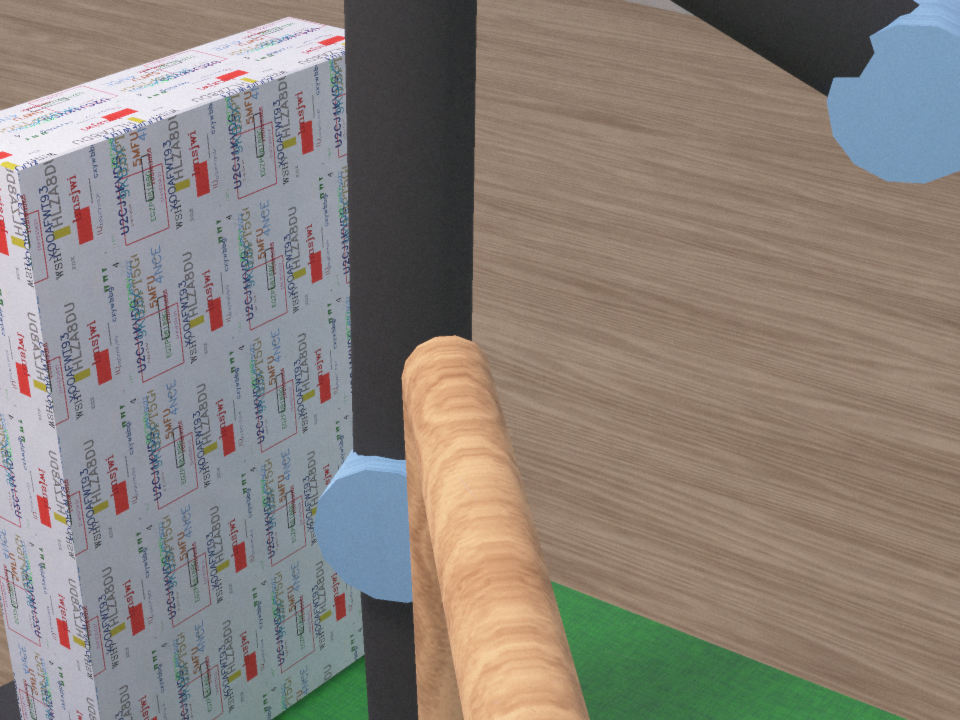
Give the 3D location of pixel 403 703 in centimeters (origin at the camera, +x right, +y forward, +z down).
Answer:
(-3.0, 68.7, 13.3)

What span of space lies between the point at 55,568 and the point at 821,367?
6.260ft

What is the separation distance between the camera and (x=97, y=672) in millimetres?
725

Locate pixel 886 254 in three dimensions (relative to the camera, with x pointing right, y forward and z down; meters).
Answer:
(0.652, 2.849, -0.169)

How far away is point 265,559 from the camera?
78.8 cm

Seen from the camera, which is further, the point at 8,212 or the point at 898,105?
the point at 8,212

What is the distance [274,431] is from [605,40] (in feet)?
10.72

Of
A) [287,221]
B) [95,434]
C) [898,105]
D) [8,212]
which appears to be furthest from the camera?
[287,221]

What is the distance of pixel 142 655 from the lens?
2.437 ft

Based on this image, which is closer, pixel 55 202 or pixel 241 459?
pixel 55 202

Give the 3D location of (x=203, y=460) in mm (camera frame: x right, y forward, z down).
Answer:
(-115, 739, 42)

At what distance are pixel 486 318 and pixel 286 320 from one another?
1.92 metres

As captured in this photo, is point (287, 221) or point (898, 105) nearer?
point (898, 105)

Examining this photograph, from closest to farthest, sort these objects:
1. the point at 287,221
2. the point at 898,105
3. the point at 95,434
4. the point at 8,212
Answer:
the point at 898,105 → the point at 8,212 → the point at 95,434 → the point at 287,221

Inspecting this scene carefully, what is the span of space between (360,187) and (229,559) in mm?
235

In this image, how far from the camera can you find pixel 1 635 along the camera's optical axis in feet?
6.47

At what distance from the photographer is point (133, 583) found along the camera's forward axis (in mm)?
727

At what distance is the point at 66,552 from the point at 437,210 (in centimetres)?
22.2

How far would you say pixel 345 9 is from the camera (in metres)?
0.58

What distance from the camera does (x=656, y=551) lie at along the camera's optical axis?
2.09 m

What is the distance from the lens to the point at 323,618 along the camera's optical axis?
833 mm

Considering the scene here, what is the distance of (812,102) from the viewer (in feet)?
11.56

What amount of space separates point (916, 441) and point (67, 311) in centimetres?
180.5
